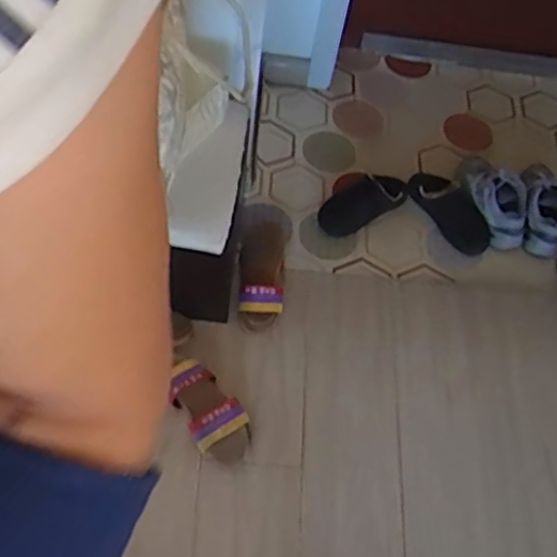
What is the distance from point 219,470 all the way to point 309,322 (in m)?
0.377

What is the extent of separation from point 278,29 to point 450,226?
0.708m

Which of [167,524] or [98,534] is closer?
[98,534]

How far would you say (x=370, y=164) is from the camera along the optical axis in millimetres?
1707

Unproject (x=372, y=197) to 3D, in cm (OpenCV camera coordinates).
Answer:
(23.1, -19.9, 157.9)

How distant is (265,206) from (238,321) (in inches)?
12.48

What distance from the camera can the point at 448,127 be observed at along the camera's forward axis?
191.9cm

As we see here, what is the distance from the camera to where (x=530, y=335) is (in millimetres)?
1479

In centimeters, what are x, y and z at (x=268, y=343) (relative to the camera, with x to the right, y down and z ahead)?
(-2.1, 14.2, 141.2)

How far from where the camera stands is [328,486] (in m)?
1.282

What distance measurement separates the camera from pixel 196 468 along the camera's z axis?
127.7cm

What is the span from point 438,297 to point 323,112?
633mm

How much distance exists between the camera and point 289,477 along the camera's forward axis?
127.8 centimetres

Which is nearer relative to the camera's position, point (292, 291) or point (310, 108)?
point (292, 291)

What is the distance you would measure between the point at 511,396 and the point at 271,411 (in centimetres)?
52.9

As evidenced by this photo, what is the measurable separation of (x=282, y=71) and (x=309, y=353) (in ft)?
2.787

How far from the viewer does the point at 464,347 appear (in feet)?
4.785

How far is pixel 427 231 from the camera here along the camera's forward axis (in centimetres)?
159.8

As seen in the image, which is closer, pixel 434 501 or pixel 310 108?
pixel 434 501

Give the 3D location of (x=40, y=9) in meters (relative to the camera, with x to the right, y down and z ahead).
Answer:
(-0.048, -0.054, 0.130)

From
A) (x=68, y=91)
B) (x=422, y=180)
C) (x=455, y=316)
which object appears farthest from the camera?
(x=422, y=180)

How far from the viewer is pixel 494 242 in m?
1.572

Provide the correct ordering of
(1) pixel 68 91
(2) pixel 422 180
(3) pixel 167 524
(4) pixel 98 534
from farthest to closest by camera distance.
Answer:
(2) pixel 422 180
(3) pixel 167 524
(4) pixel 98 534
(1) pixel 68 91
